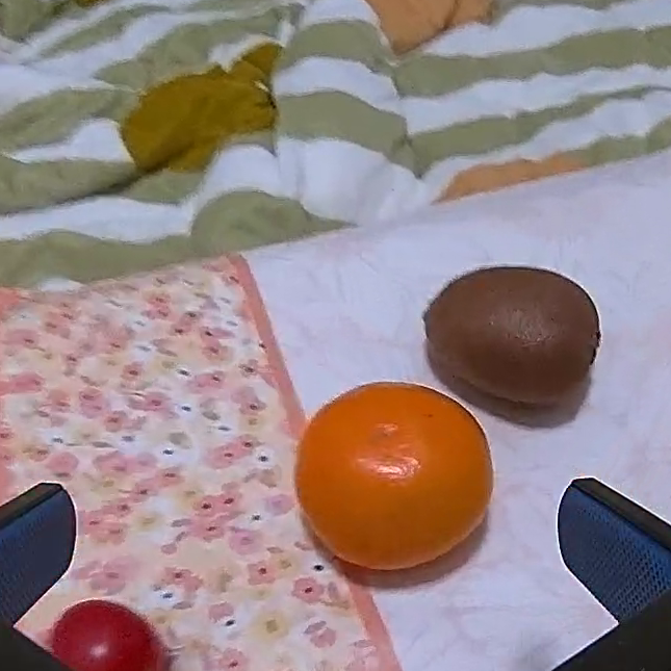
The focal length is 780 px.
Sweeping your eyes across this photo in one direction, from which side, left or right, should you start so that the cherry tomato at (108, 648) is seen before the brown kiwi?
Left.
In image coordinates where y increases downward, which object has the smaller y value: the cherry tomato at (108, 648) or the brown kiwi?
The brown kiwi.
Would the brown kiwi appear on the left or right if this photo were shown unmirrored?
Right.
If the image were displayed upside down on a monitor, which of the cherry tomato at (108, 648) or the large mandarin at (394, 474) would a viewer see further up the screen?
The cherry tomato.
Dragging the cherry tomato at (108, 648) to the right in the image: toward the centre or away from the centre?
Toward the centre.
